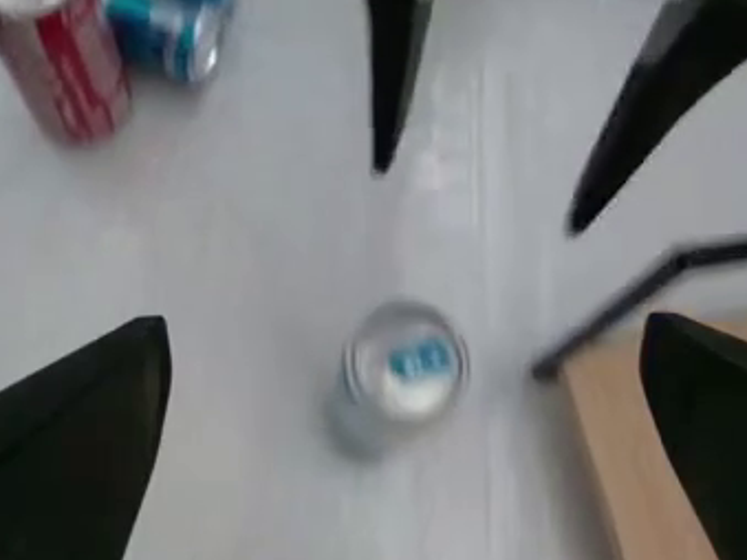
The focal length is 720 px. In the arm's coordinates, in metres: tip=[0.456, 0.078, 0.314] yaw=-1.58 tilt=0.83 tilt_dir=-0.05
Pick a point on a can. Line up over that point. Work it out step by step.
Can: pixel (38, 7)
Spot straight below the gripper: (334, 540)
Offset right in the picture ≈ -0.156 m
Offset up in the picture ≈ 0.236 m
Picture right, in the arm's axes = (cos(yaw), sin(yaw)) = (cos(-1.58), sin(-1.58)) = (-0.009, -1.000)
Picture up, in the arm's axes = (-sin(yaw), cos(yaw)) = (1.000, -0.009)
Move = offset right · picture right + offset up · picture up = -0.156 · (-0.009, -1.000) + 0.236 · (1.000, -0.009) = (0.237, 0.154) m
New position = tip + move = (0.456, 0.078) + (0.237, 0.154) = (0.693, 0.232) m
Distance to move = √(0.237² + 0.154²) = 0.283 m
Lined up before the move (within 0.02 m)? 0.283 ≥ 0.02, so no
